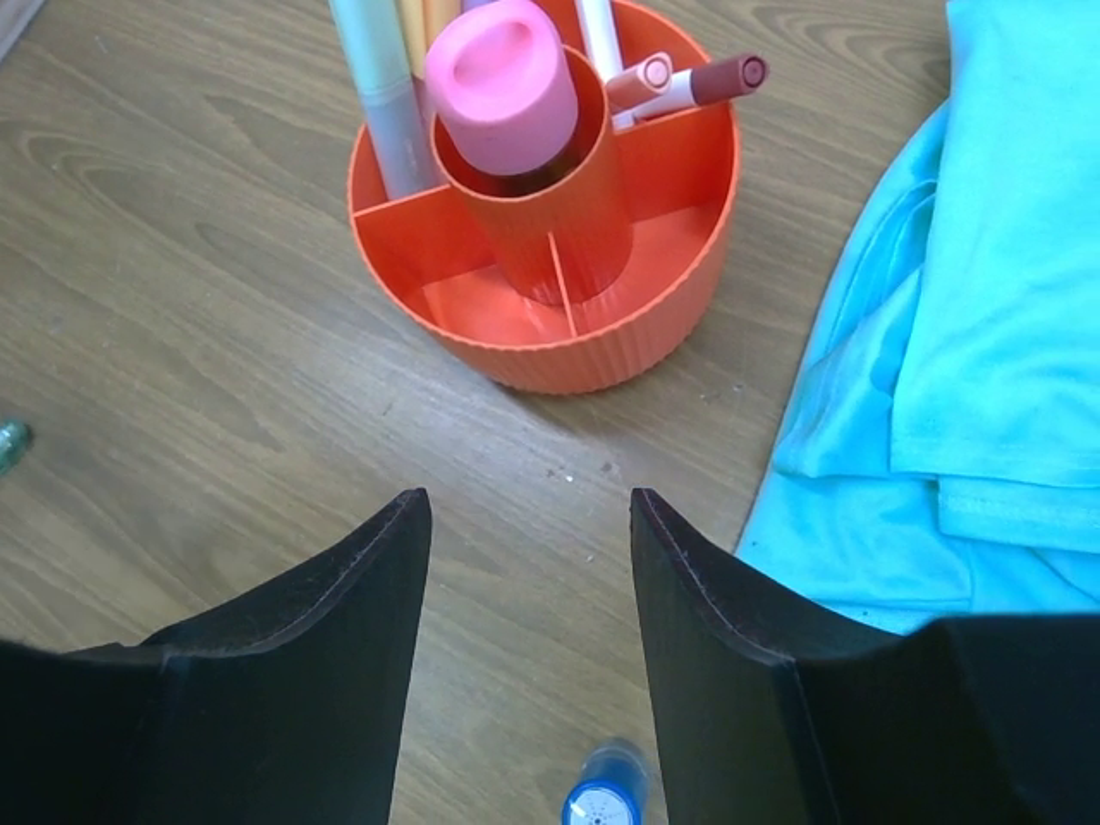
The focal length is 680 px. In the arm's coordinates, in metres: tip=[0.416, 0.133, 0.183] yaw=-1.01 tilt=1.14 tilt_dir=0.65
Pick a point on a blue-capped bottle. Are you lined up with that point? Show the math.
Blue-capped bottle: at (609, 794)
Going straight down, the gripper lands at: (608, 553)
Offset right in the image ≈ 0.004 m
Offset up in the image ≈ -0.085 m
Image right, in the arm's axes = (cos(yaw), sin(yaw)) = (cos(-1.01), sin(-1.01)) = (0.532, -0.847)
Image up, in the arm's axes = (-sin(yaw), cos(yaw)) = (0.847, 0.532)
Move = offset right * image right + offset up * image up = 0.004 * (0.532, -0.847) + (-0.085) * (0.847, 0.532) = (-0.070, -0.049) m
Target = tip + move = (0.416, 0.133) + (-0.070, -0.049) = (0.346, 0.084) m
Distance to move = sqrt((-0.070)^2 + (-0.049)^2) = 0.085 m
Lined up (within 0.02 m)? 0.085 >= 0.02, so no
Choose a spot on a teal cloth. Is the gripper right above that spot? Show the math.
Teal cloth: at (930, 490)
Going straight down, the gripper lands at: (608, 553)
Offset right in the image ≈ 0.137 m
Offset up in the image ≈ 0.023 m
Image right, in the arm's axes = (cos(yaw), sin(yaw)) = (cos(-1.01), sin(-1.01)) = (0.532, -0.847)
Image up, in the arm's axes = (-sin(yaw), cos(yaw)) = (0.847, 0.532)
Move = offset right * image right + offset up * image up = 0.137 * (0.532, -0.847) + 0.023 * (0.847, 0.532) = (0.092, -0.104) m
Target = tip + move = (0.416, 0.133) + (0.092, -0.104) = (0.508, 0.029) m
Distance to move = sqrt(0.092^2 + (-0.104)^2) = 0.139 m
Lined up (within 0.02 m)? 0.139 >= 0.02, so no
